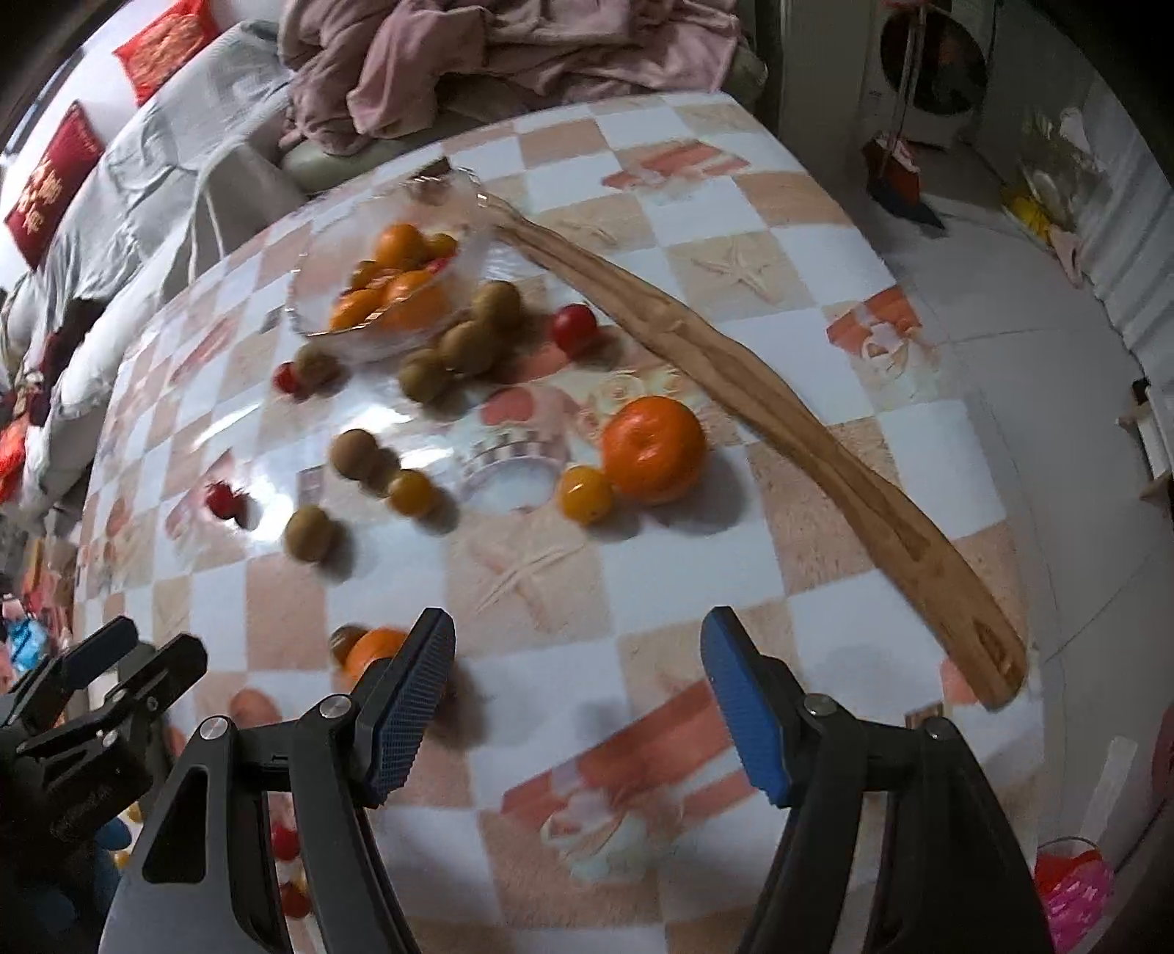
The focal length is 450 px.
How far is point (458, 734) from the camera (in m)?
0.159
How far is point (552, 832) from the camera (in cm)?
14.0
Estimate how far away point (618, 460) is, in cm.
15.7
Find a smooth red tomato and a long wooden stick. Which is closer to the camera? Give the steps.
Smooth red tomato: at (572, 329), depth ≈ 18.9 cm
Long wooden stick: at (902, 541), depth ≈ 13.9 cm
Comparison: 13.9 < 18.9
Closer to the camera: long wooden stick
